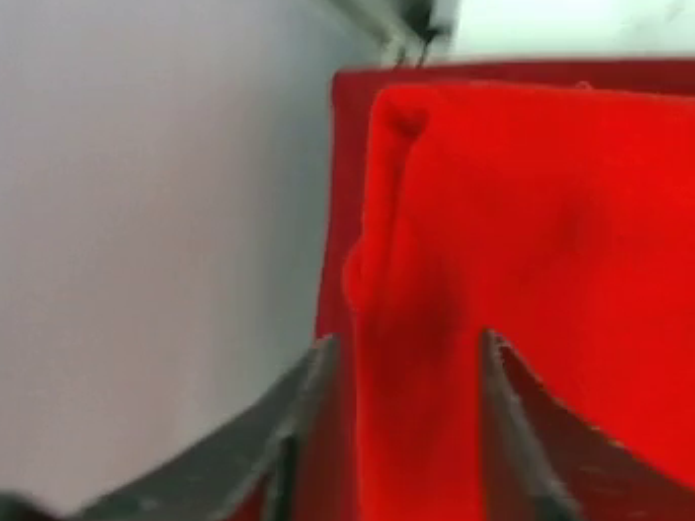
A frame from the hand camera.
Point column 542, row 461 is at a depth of 0.087 metres.
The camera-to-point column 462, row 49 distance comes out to 0.346 metres.
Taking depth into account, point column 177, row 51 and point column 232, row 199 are 0.062 metres apart.
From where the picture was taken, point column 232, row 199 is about 0.312 metres away.
